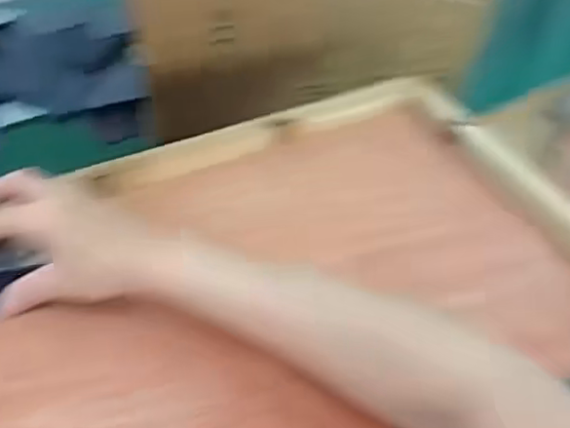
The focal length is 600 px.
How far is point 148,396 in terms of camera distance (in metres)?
0.347

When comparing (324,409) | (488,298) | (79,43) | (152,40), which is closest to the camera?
(324,409)

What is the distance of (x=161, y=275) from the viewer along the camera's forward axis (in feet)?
1.188

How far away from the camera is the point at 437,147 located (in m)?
0.516

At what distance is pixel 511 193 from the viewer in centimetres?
48.3

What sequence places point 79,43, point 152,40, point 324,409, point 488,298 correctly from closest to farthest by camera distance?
point 324,409 → point 488,298 → point 152,40 → point 79,43

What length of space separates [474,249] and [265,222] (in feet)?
0.527

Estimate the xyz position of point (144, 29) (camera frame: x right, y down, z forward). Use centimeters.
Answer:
(-15.3, -18.8, 67.8)

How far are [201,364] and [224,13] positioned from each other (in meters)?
0.437

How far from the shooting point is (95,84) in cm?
79.8

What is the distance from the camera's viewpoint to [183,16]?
0.678 m

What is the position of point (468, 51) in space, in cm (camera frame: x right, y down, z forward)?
(19.2, -16.4, 72.5)

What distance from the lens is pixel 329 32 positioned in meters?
0.708

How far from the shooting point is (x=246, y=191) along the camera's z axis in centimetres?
49.6

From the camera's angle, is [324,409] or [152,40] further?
[152,40]

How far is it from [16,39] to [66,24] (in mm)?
84

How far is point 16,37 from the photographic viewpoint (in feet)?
2.946

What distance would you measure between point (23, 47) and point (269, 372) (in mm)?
736

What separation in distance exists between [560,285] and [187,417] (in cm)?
27.7

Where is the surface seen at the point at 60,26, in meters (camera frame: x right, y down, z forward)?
(-0.341, -0.270, 0.945)

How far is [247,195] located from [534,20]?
766mm

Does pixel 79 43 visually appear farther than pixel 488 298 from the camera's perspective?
Yes
